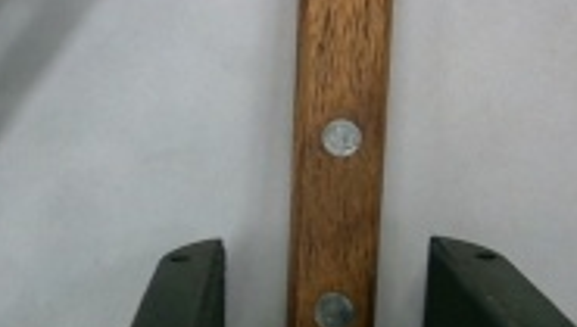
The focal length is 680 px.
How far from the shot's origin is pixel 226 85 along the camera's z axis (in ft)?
0.389

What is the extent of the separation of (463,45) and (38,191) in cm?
7.7

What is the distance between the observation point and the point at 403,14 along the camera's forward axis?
124mm

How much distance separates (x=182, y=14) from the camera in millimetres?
121

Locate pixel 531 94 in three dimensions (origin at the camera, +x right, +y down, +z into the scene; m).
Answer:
(0.043, -0.012, 0.122)

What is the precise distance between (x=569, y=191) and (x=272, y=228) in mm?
52

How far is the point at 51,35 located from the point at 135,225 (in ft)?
0.118

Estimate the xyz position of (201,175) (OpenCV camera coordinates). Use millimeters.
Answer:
(-15, 2, 115)

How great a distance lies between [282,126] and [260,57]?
0.50 inches

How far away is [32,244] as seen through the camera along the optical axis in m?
0.111

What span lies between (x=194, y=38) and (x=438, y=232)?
53 mm

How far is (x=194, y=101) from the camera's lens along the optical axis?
118mm

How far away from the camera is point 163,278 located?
0.085 metres

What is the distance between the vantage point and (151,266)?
0.365ft

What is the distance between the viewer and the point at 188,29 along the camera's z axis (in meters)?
0.120

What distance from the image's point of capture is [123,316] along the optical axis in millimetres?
109

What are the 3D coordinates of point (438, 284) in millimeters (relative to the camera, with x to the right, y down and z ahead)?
(20, 16, 89)
